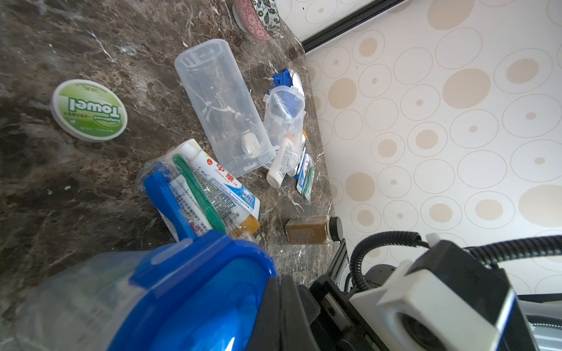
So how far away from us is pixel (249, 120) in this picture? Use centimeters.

24.2

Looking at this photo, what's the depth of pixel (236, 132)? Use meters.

0.242

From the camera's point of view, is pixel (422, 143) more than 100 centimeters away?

No

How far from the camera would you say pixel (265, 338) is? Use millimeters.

60

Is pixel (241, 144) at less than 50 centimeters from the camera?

Yes

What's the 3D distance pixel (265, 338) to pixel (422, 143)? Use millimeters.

763

